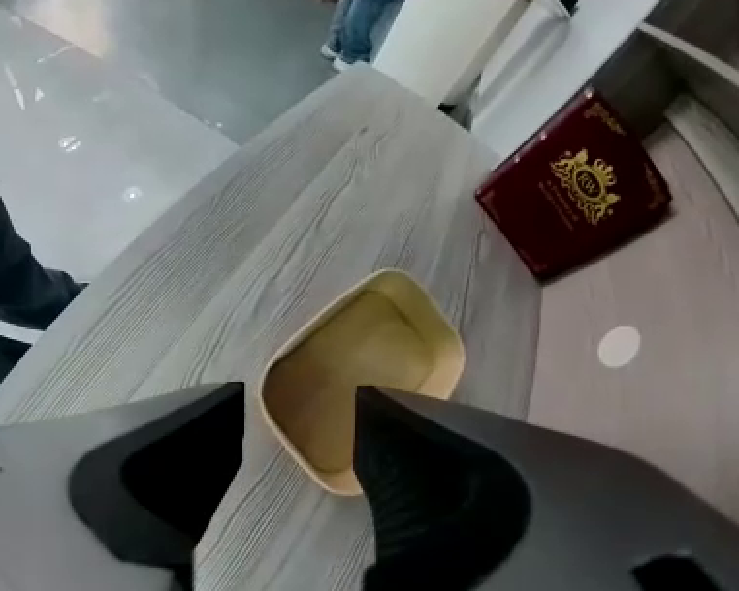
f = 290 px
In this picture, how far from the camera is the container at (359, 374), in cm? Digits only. 25.5
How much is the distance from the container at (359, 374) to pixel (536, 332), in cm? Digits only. 27.7
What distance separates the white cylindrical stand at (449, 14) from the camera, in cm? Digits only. 61.7
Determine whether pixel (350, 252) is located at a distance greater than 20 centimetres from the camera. yes
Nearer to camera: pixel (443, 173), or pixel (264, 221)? pixel (264, 221)
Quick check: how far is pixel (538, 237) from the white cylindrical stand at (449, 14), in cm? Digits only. 72.4
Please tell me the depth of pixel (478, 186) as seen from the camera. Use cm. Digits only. 45.1
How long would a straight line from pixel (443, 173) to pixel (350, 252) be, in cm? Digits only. 22.6
